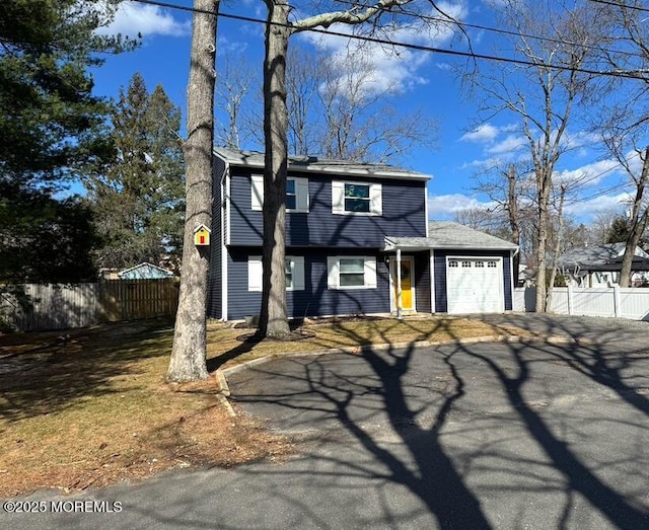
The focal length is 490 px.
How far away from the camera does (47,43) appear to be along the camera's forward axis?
11992mm

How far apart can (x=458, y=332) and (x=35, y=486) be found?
10.1 m

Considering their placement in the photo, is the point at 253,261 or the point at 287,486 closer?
the point at 287,486

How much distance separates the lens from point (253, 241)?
56.4ft

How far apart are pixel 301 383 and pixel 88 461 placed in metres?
3.58

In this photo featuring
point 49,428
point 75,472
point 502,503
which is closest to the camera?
point 502,503

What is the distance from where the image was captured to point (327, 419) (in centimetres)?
586

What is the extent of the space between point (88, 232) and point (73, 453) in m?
9.45

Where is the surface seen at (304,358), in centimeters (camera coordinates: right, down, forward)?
(-39, 185, 978)

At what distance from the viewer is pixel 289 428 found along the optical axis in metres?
5.57

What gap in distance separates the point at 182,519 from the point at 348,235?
15439 mm

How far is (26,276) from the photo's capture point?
40.8ft

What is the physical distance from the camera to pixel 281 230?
40.8 ft

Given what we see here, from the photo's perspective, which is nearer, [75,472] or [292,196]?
[75,472]

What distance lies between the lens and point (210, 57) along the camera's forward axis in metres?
8.27

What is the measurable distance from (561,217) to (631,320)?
1155 cm

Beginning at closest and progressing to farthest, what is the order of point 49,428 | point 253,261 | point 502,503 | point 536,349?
point 502,503, point 49,428, point 536,349, point 253,261

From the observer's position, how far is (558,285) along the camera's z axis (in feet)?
97.4

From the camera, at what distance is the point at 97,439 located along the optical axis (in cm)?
525

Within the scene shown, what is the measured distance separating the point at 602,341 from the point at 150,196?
28445mm

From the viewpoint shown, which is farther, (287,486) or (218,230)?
(218,230)

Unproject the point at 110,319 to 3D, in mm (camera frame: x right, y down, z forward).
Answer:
(-9347, 2386, 21453)

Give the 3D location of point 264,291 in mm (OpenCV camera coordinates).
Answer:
(-1554, 679, 12680)
